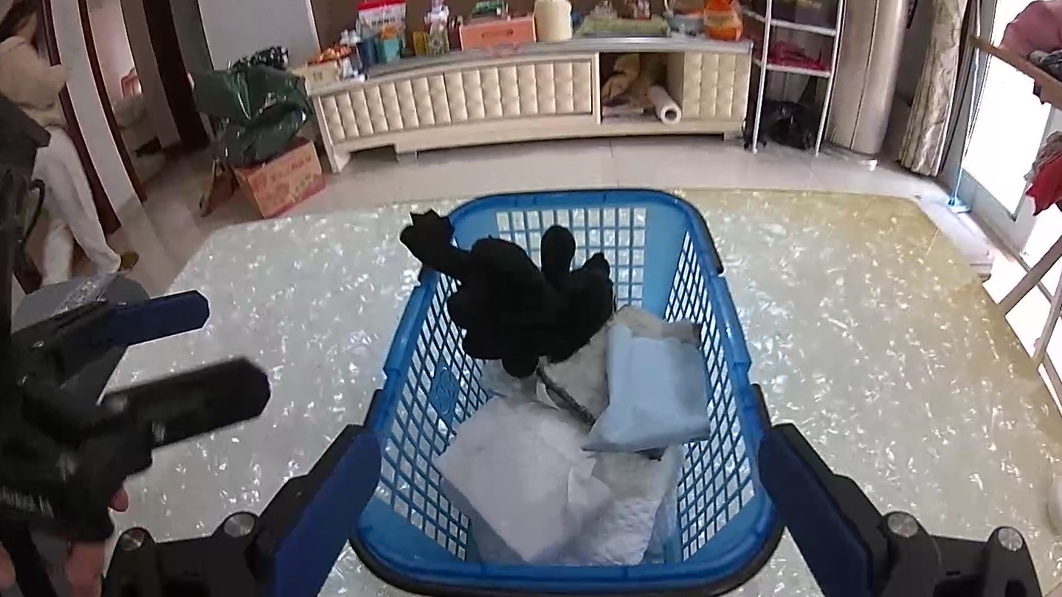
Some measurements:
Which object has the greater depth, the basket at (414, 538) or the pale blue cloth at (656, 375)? the pale blue cloth
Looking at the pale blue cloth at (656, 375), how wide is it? roughly 0.055 m
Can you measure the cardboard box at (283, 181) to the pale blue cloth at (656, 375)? roughly 1.717 m
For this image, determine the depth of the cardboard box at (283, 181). roughly 1.432 m
